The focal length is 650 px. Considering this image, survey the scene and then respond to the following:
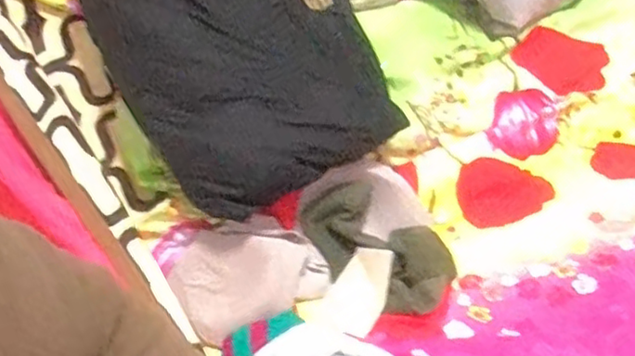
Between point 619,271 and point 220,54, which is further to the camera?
point 220,54

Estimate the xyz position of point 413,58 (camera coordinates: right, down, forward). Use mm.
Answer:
(154, -191, 1049)

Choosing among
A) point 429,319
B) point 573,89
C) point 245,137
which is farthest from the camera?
point 573,89

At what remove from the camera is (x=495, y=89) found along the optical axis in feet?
3.382

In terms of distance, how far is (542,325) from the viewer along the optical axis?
28.12 inches

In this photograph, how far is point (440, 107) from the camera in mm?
1003

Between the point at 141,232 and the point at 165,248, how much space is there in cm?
4.1

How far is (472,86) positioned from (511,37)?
119 millimetres

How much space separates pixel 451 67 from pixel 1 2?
0.780 m

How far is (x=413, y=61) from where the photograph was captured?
1.046 m

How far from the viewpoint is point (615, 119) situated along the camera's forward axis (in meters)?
1.014

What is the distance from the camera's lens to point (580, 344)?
2.255ft

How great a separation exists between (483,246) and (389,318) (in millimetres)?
177

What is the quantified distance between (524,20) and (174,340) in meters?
0.895

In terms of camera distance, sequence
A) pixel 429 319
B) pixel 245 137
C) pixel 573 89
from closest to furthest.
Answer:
pixel 429 319
pixel 245 137
pixel 573 89

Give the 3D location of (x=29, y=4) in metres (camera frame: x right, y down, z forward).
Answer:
(-0.516, -0.311, 1.172)

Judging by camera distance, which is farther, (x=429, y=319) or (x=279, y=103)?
(x=279, y=103)

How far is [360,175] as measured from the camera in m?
0.877

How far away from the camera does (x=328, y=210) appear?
34.69 inches

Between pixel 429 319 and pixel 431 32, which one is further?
pixel 431 32

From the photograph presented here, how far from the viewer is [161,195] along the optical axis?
942mm

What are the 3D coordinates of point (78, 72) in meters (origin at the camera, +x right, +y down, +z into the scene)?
(-0.405, -0.178, 1.108)

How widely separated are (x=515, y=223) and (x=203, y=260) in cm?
42.5
